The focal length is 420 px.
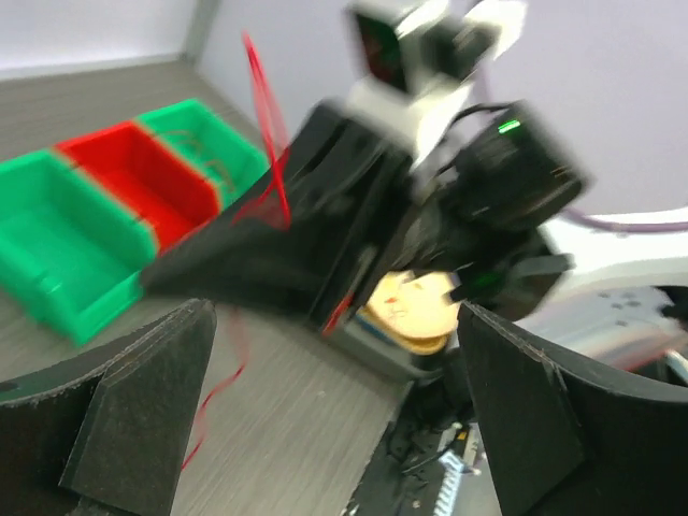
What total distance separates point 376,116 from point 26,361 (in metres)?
0.400

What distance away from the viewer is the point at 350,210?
0.622 ft

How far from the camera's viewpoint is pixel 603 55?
1.925 feet

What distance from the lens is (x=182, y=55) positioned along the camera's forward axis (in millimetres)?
859

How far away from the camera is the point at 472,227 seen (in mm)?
269

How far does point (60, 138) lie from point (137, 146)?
109 millimetres

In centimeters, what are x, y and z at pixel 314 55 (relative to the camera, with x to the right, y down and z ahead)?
(-5.6, -37.4, 76.7)

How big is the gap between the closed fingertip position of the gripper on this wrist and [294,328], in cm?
44.4

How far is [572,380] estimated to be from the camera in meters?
0.079

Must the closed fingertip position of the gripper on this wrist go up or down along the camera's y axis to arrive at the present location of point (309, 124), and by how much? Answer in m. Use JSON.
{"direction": "up", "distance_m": 0.085}

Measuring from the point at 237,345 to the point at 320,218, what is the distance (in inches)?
14.74

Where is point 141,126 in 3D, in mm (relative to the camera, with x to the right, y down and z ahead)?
(-263, -173, 540)

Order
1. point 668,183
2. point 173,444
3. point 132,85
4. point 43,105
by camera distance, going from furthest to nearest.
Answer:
point 132,85, point 668,183, point 43,105, point 173,444

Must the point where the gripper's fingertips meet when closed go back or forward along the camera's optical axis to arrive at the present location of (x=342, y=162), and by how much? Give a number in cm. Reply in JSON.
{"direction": "forward", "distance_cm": 3.8}

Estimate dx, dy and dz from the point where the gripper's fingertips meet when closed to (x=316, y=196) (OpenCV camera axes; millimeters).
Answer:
(-9, -46, 36)

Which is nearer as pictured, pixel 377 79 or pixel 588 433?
pixel 588 433

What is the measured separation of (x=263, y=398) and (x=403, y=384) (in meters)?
0.218

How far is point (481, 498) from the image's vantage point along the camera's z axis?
578 millimetres

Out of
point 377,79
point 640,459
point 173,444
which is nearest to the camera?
point 640,459

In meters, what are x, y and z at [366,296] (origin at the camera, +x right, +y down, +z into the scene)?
(0.011, 0.018, 0.215)

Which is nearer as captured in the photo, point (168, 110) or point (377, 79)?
point (377, 79)

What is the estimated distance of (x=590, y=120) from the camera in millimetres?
628

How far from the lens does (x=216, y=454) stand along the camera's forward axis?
0.432 m

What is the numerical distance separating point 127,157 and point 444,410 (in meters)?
0.545

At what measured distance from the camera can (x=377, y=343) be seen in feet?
1.867

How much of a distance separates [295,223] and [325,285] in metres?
0.038

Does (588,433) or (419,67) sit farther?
(419,67)
